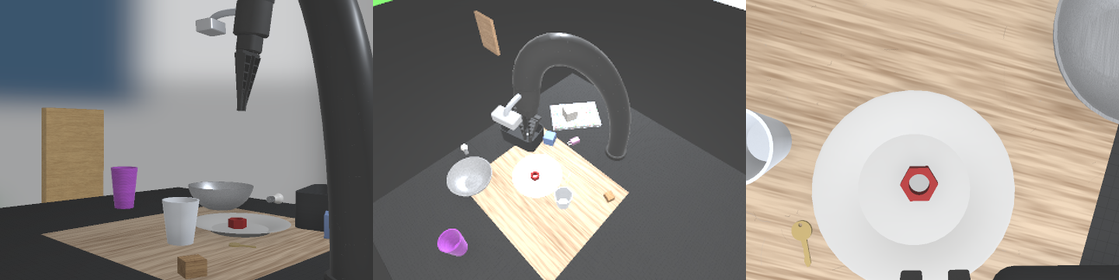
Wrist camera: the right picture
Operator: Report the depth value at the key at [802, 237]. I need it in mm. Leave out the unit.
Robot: 399
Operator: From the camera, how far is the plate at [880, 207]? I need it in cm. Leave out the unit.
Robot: 39.8
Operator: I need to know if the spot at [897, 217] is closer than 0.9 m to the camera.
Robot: yes
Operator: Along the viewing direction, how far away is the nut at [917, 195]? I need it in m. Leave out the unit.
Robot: 0.382
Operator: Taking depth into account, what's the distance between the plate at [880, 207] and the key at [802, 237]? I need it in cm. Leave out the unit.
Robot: 8.5
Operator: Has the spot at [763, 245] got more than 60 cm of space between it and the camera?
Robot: no
